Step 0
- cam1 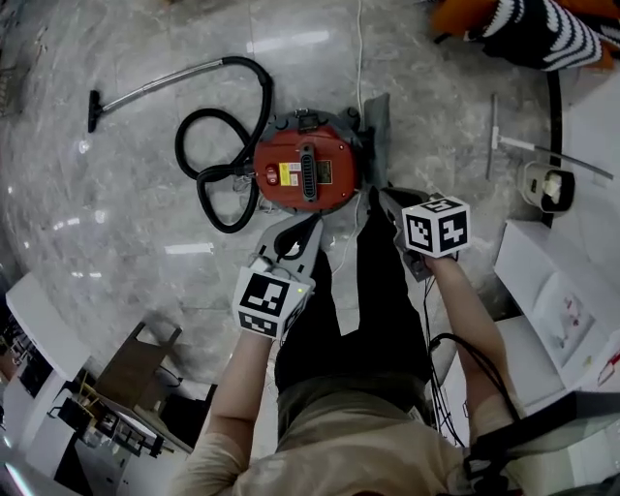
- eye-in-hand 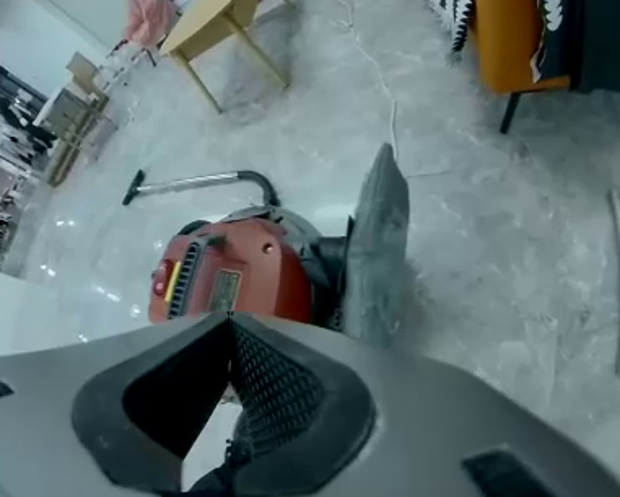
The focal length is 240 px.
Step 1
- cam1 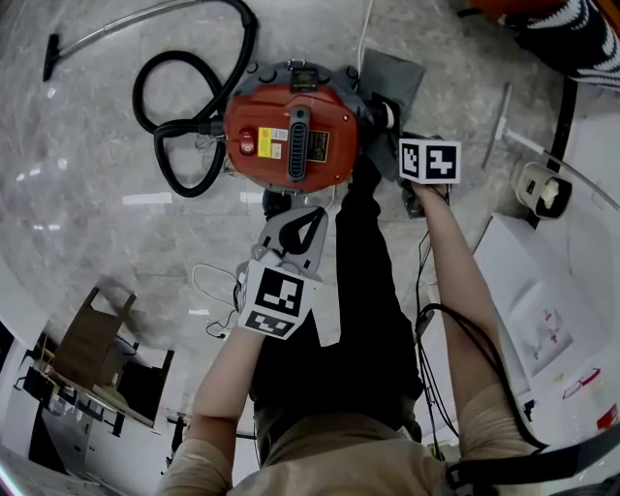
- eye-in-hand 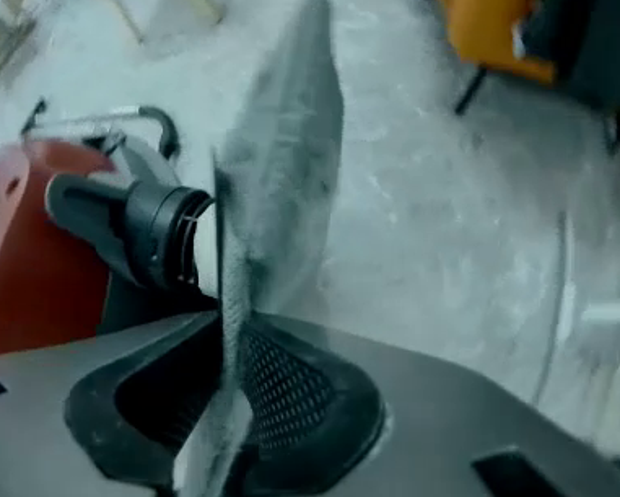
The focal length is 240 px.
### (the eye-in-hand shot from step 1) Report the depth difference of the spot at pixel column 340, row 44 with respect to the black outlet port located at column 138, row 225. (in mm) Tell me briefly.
The spot at pixel column 340, row 44 is farther by 478 millimetres.

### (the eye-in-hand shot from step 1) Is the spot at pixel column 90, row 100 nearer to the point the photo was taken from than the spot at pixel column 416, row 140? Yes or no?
No.

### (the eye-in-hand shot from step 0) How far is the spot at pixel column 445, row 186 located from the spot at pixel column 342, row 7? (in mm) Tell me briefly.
Best guess: 1142 millimetres.

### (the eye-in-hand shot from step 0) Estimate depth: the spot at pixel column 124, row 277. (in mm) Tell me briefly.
1044 millimetres from the camera.

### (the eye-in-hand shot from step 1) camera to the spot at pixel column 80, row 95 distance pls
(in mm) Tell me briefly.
630 millimetres, roughly.

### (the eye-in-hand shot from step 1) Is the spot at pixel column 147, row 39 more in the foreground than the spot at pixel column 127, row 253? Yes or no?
No.

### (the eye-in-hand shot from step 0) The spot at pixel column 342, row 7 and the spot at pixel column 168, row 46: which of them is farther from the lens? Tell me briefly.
The spot at pixel column 342, row 7, by depth.

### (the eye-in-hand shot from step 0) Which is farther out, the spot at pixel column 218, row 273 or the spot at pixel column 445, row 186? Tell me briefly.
The spot at pixel column 445, row 186 is deeper.

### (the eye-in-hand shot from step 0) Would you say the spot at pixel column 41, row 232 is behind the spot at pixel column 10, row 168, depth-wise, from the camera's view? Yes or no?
No.

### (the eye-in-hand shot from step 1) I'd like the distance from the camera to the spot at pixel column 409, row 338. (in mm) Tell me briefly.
Somewhere near 472 millimetres.

